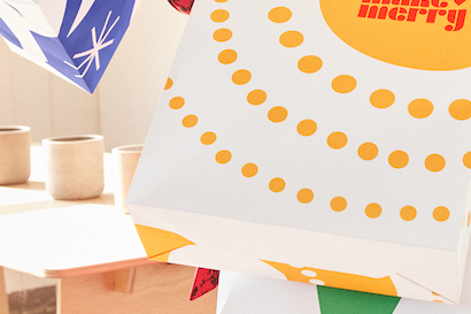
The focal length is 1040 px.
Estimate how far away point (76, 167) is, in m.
2.168
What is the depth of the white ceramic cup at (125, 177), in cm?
194.2
